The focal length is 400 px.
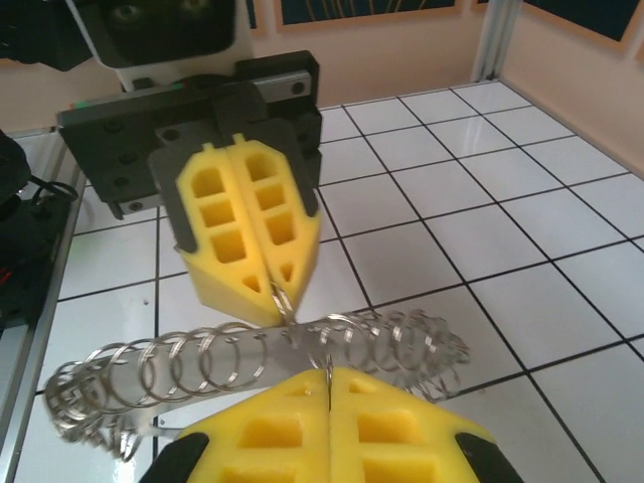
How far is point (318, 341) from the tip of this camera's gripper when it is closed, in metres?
0.04

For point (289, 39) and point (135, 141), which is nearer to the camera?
point (135, 141)

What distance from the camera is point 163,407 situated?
11.9 cm

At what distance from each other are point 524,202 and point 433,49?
0.40m

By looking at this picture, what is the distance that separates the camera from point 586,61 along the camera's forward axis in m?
0.59

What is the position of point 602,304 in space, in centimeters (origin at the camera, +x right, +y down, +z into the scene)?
(26.6, 5.6, 37.3)

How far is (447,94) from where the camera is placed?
691 millimetres

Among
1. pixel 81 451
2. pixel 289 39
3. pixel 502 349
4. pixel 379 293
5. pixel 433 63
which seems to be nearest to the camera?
pixel 81 451

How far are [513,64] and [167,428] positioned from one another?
798mm

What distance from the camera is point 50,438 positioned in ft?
1.00

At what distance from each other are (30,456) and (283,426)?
33.3cm

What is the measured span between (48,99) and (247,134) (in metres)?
0.66

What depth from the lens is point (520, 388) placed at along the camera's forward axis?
1.048 feet

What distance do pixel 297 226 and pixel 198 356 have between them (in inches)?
2.06

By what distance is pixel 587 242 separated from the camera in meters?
0.43

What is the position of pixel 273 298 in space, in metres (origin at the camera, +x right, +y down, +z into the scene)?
(-0.016, 0.017, 0.130)

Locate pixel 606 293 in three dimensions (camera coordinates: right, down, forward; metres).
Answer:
(0.276, 0.046, 0.382)

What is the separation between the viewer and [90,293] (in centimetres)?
40.3

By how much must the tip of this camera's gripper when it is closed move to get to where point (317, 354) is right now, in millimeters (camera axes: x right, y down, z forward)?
(-3, 1, 35)

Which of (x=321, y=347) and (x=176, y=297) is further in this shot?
(x=176, y=297)

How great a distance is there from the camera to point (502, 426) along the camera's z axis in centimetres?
30.0

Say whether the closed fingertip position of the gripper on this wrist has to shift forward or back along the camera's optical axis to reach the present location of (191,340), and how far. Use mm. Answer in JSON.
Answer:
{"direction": "forward", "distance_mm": 25}

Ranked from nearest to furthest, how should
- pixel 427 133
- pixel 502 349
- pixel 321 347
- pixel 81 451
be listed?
1. pixel 321 347
2. pixel 81 451
3. pixel 502 349
4. pixel 427 133

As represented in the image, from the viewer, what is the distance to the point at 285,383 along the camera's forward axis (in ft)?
0.27

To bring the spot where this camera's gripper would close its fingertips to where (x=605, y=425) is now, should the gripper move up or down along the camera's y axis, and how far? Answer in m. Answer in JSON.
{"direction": "down", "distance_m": 0.101}

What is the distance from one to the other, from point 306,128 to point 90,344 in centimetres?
30.7

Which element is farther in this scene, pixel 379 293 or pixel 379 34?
pixel 379 34
